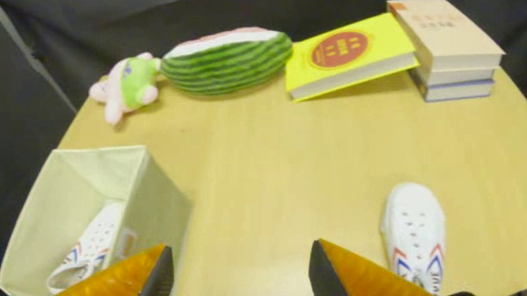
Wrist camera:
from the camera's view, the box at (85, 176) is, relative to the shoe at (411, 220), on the left.
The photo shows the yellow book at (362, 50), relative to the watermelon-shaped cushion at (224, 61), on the right.
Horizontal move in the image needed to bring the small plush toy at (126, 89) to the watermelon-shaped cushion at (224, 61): right.
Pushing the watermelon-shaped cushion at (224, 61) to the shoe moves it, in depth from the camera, closer
